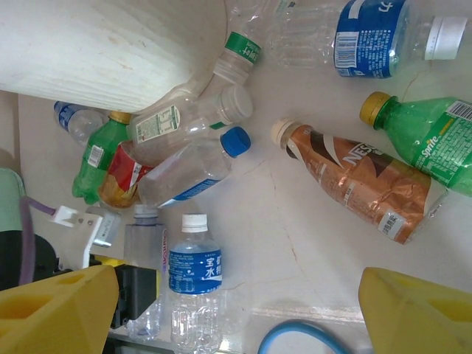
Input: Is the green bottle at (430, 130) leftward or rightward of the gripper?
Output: right
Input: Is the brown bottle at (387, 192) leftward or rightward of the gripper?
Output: right
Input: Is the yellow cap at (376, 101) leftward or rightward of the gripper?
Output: right
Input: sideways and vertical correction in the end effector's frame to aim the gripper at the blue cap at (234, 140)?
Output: 3 mm to the left, 35 mm down
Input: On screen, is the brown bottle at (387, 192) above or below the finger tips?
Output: above
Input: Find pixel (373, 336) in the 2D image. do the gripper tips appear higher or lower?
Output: higher
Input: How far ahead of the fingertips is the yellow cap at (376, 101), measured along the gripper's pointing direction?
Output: approximately 184 mm
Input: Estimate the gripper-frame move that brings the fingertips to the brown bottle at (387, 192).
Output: 113 mm to the right, 36 mm down, 121 mm forward
